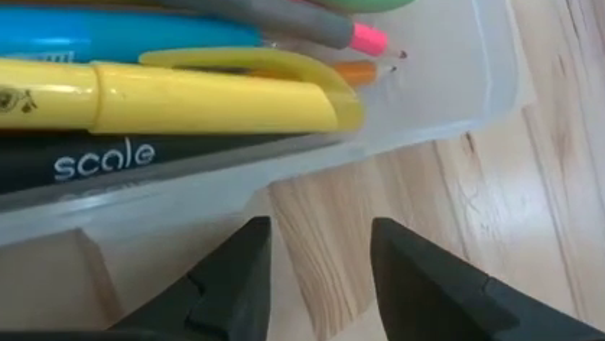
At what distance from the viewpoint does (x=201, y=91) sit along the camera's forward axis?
3.20 inches

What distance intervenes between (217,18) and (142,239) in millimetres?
46

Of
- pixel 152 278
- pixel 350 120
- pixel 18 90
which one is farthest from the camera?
pixel 350 120

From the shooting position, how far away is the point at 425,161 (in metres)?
0.154

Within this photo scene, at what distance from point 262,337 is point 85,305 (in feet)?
0.106

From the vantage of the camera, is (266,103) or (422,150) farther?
(422,150)

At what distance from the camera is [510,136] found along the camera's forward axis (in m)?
0.196

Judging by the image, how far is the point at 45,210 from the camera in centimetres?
7.5

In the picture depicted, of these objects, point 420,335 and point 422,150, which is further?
point 422,150

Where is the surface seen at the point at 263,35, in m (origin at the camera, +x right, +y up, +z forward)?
(-0.009, 0.029, 0.100)

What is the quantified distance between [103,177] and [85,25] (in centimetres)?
2.6

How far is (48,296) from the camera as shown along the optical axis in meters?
0.075

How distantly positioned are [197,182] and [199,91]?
0.071ft

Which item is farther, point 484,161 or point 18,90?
point 484,161

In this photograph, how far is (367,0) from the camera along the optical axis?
0.364ft

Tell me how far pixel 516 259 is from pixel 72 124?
0.568 ft

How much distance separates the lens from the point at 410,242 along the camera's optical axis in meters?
0.092

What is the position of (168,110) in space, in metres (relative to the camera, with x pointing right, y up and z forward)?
(-0.023, 0.010, 0.078)

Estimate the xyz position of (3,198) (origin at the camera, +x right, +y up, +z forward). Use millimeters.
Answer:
(-46, -4, 69)

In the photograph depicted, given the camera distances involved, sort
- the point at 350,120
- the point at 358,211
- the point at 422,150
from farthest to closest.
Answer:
the point at 422,150
the point at 358,211
the point at 350,120

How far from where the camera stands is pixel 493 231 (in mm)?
179

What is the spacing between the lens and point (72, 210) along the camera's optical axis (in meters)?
0.078
